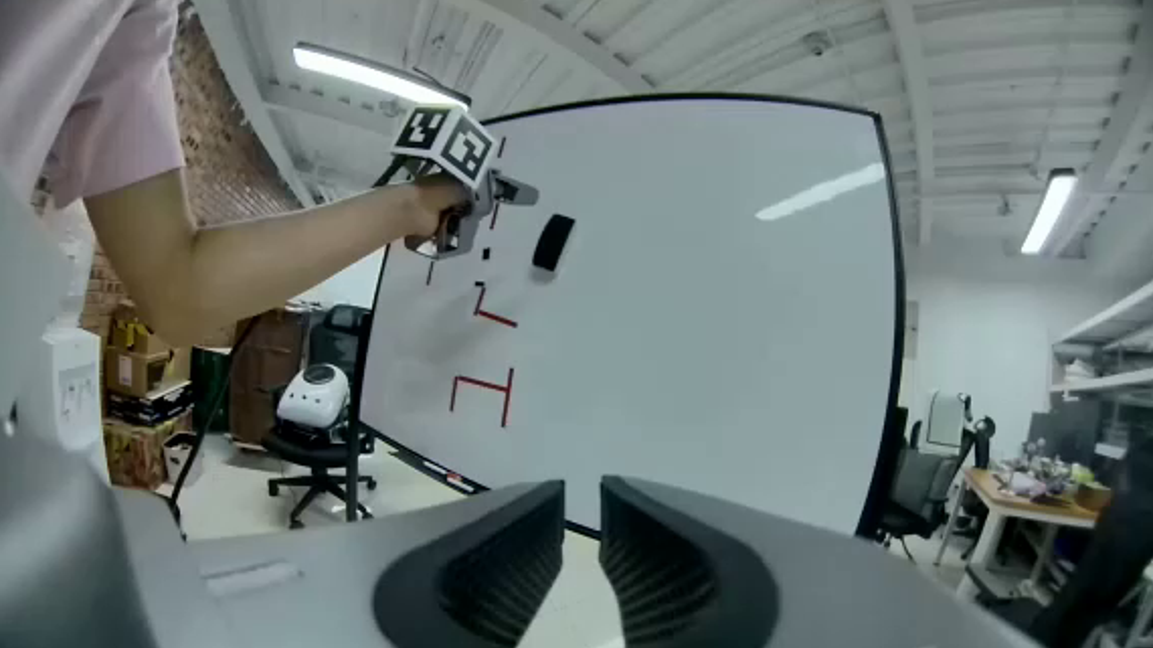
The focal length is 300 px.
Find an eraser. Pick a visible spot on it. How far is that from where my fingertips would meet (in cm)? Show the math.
Where the fingertips would meet: pixel (560, 469), depth ~ 10.7 cm
Eraser: pixel (553, 239), depth ~ 59.2 cm
Ahead = object depth - fingertip depth = 59.2 - 10.7 = 48.5 cm
Right of the fingertips ~ -4.5 cm
Down from the fingertips ~ -22.5 cm
Distance = sqrt(ahead**2 + right**2 + down**2) = sqrt(48.5**2 + (-4.5)**2 + (-22.5)**2) = 53.7 cm
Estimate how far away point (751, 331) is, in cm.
45.4
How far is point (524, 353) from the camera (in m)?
0.590
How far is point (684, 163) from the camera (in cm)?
52.5
